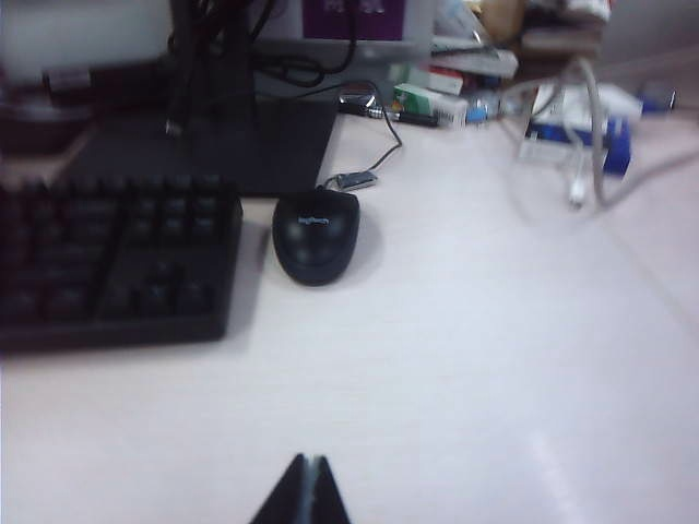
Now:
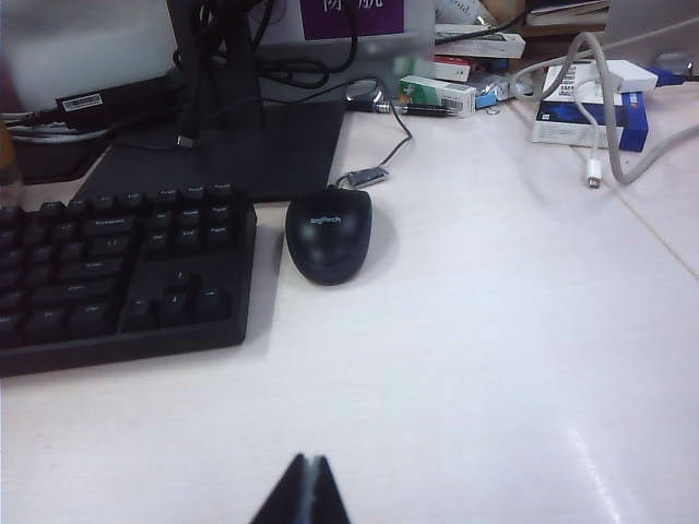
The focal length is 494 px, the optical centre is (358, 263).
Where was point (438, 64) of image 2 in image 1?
[432, 75]
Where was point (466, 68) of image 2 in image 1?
[460, 81]
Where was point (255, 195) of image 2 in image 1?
[242, 190]
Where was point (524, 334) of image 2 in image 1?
[502, 347]
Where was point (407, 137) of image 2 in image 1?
[398, 144]
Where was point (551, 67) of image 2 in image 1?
[541, 88]
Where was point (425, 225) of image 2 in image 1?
[411, 233]
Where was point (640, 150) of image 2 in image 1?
[623, 174]
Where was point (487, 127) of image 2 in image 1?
[476, 141]
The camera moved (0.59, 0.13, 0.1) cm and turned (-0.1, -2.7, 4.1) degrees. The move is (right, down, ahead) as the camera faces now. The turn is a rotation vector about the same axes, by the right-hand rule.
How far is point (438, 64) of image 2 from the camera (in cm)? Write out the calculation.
Same point in image 1: (432, 75)
Lens distortion: small
Corrected for the turn = (432, 75) rotated by (0.1, 2.7, -4.1) degrees = (442, 67)
Disparity in x = 442 - 438 = 4 px, too small to triangulate
Depth by eye: about 57.9 cm
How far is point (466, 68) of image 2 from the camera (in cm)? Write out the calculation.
Same point in image 1: (460, 81)
Lens distortion: small
Corrected for the turn = (460, 81) rotated by (0.1, 2.7, -4.1) degrees = (471, 70)
Disparity in x = 471 - 466 = 5 px, too small to triangulate
Depth by eye: about 58.9 cm
